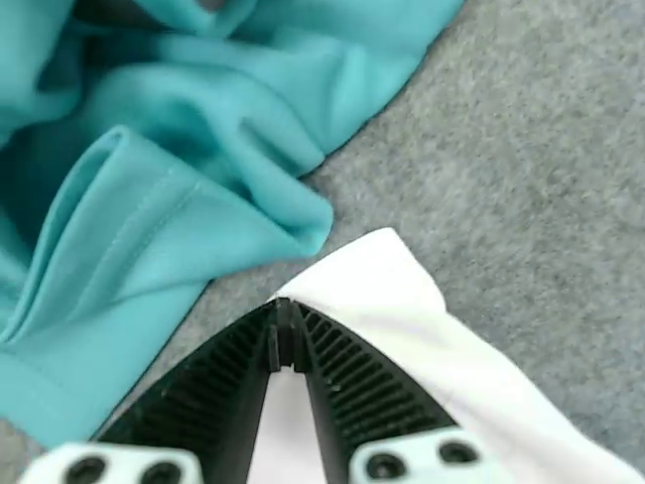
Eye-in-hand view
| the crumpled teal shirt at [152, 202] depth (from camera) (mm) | 97 |
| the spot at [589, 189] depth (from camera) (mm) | 126 |
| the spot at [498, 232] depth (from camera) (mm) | 127 |
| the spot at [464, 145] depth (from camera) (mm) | 122 |
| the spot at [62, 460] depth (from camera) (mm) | 71 |
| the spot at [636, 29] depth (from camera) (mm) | 118 |
